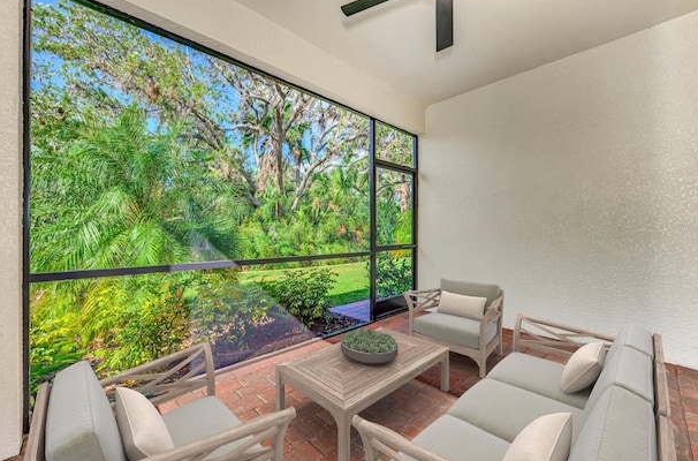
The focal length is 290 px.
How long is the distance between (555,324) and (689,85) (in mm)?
2761

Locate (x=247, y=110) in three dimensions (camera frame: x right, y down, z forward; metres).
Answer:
(-1.04, -1.24, 3.00)

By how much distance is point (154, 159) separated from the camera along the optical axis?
7.97 ft

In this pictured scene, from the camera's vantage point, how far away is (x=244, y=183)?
9.71 feet

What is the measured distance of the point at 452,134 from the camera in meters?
4.52

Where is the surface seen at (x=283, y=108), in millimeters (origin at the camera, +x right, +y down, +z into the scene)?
(-732, -1371, 3299)

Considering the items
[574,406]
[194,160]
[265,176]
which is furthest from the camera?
[265,176]

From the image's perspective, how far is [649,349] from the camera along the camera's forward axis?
5.14 feet

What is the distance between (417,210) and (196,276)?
3.48 metres

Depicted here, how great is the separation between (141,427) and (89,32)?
2734 mm

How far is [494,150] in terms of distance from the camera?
161 inches

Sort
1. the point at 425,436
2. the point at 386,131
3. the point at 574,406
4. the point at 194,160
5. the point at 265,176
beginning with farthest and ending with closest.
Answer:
the point at 386,131 > the point at 265,176 > the point at 194,160 > the point at 574,406 > the point at 425,436

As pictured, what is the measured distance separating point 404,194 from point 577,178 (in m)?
2.23

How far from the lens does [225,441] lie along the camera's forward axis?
1.11 meters

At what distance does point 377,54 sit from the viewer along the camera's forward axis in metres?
3.40

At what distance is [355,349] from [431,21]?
308cm

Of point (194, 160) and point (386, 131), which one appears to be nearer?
point (194, 160)

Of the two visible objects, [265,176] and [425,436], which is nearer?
[425,436]

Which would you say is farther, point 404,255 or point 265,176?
point 404,255

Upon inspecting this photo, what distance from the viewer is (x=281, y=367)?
209 cm

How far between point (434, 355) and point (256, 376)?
1619mm

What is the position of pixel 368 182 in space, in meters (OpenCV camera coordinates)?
(0.27, -0.69, 4.20)

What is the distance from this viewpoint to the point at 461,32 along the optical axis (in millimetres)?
3010
